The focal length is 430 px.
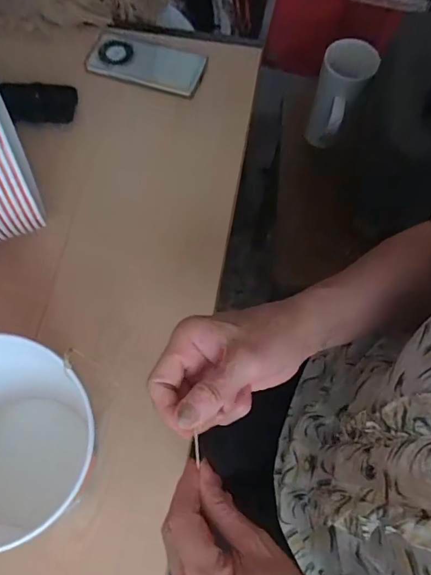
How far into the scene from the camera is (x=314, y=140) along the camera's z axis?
2.846 feet

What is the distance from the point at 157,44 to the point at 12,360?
53.5 cm

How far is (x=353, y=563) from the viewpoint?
0.350 metres

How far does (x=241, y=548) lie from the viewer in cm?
25.2

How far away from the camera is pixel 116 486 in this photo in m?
0.564

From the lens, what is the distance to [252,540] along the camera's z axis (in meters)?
0.259

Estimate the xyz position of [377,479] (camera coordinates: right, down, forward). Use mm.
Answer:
(121, 149, 318)

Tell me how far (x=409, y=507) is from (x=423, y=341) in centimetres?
11.6

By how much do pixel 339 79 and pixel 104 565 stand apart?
0.797 m

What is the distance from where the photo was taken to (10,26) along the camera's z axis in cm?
69.6

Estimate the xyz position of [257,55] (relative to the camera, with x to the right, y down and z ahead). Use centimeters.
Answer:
(5.3, -32.8, 75.1)

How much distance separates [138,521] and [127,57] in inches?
25.75

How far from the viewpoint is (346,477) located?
1.149ft

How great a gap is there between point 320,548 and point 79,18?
2.507 ft

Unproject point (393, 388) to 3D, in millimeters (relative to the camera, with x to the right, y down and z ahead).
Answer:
(129, 79, 325)

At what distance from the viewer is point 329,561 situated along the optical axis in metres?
0.370

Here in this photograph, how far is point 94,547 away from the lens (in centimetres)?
49.8
